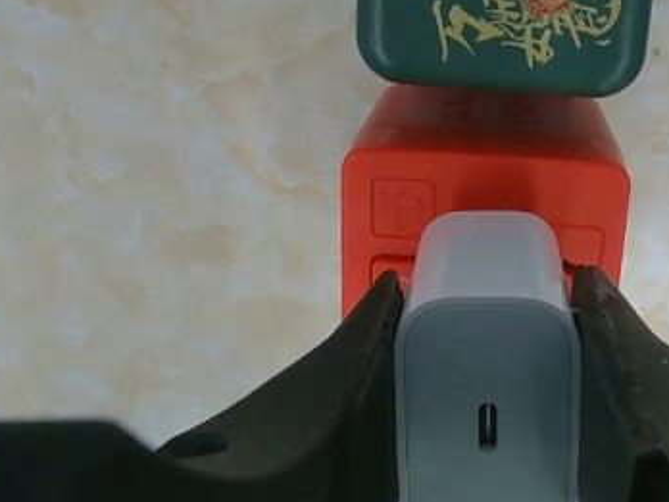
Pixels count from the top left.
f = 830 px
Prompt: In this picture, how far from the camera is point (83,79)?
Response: Around 266 millimetres

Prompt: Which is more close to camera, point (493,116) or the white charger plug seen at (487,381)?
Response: The white charger plug seen at (487,381)

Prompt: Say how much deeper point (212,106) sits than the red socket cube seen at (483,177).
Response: Around 97 millimetres

